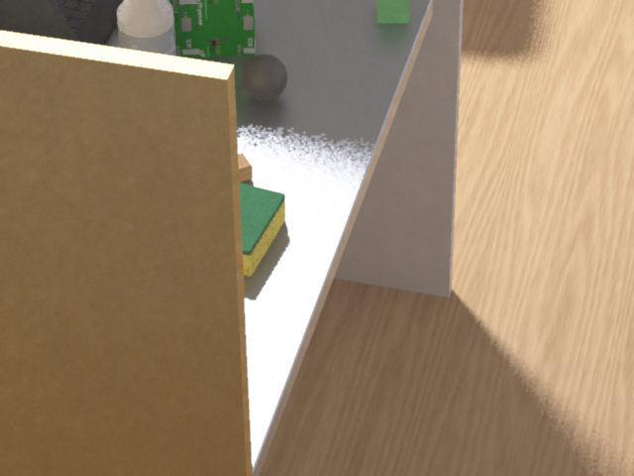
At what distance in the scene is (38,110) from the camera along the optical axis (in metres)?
1.841

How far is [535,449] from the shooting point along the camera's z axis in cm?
306.0

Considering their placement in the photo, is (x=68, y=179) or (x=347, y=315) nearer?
(x=68, y=179)

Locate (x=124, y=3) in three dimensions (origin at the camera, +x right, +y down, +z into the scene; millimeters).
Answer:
(-230, -280, 2573)

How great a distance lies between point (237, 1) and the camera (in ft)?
8.604

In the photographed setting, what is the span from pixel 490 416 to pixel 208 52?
2.495ft

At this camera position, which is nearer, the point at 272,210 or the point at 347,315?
the point at 272,210

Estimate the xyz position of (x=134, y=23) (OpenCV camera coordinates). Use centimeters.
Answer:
(-21.7, -25.5, 255.9)

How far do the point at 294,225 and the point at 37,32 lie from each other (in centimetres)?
41.2

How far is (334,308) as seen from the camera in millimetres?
3284

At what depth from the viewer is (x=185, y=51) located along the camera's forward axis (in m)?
2.670

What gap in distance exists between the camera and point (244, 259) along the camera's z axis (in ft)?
7.728

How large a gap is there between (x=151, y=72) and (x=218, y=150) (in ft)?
0.296

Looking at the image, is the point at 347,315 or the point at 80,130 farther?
the point at 347,315

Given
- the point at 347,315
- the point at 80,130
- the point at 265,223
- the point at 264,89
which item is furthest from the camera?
the point at 347,315

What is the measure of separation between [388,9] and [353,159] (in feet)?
0.899

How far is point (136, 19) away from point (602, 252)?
1088mm

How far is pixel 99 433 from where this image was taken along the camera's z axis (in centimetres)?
209.7

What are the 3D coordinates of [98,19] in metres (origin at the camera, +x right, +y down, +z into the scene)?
(-0.276, -0.276, 2.720)

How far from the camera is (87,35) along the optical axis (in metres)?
2.695

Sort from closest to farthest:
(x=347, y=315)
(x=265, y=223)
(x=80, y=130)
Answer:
(x=80, y=130) < (x=265, y=223) < (x=347, y=315)

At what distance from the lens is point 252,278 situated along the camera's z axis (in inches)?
93.33

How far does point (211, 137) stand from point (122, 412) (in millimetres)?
372
